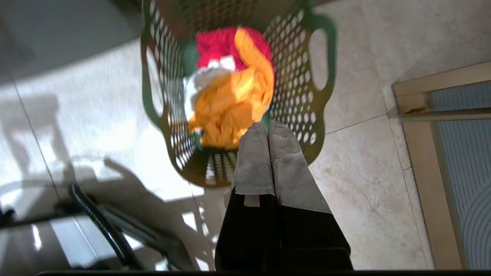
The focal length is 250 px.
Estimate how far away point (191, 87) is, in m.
0.61
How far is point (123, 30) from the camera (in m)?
0.64
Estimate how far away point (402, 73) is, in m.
0.82
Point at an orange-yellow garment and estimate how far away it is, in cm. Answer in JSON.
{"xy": [234, 100], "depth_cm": 57.3}
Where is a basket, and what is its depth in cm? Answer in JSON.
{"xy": [176, 18], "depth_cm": 53.7}
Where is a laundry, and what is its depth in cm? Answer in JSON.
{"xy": [215, 41], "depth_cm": 61.9}
